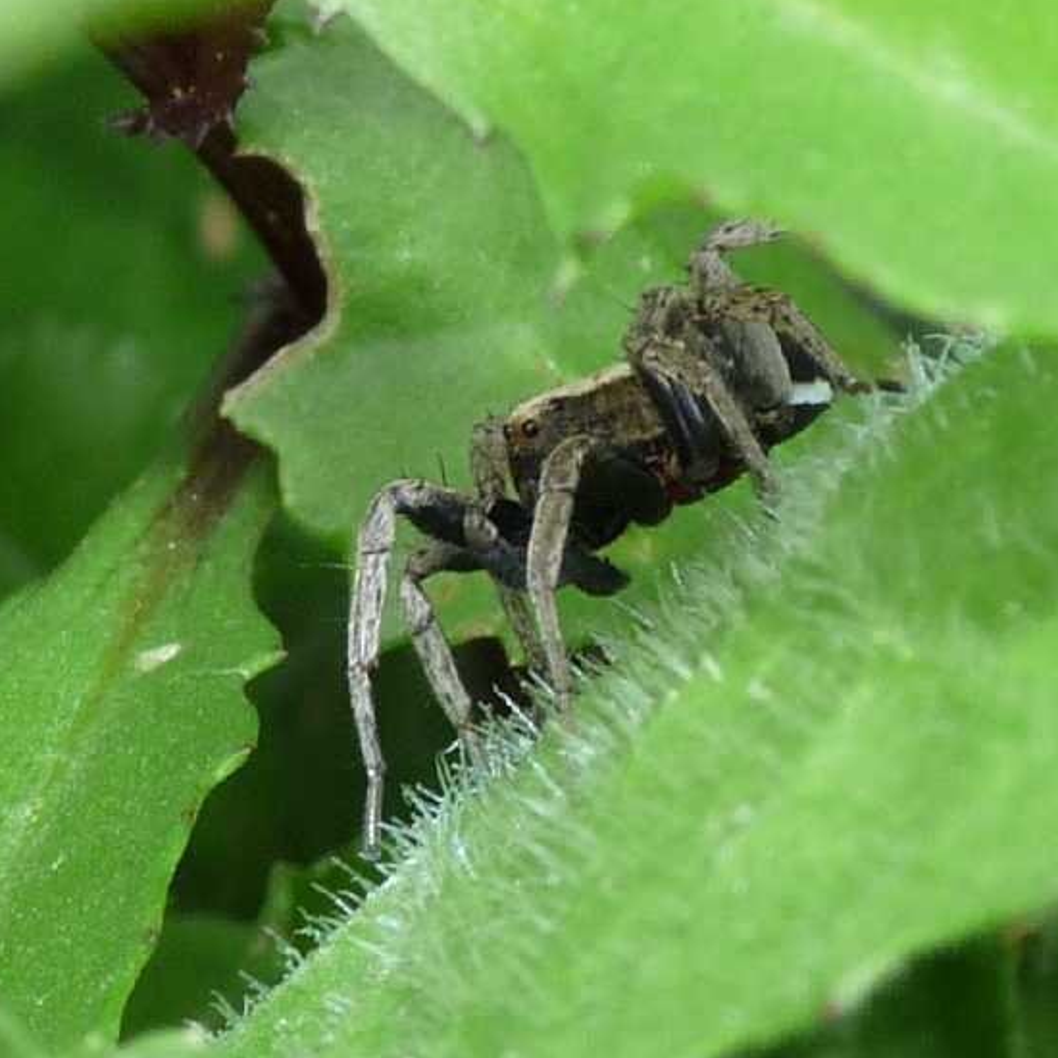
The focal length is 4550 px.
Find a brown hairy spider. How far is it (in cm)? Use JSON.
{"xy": [593, 474], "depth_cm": 13.5}
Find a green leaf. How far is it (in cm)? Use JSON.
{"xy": [991, 29], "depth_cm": 10.6}
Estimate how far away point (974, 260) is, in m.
0.103
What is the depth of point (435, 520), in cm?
13.6
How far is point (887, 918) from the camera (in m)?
0.103
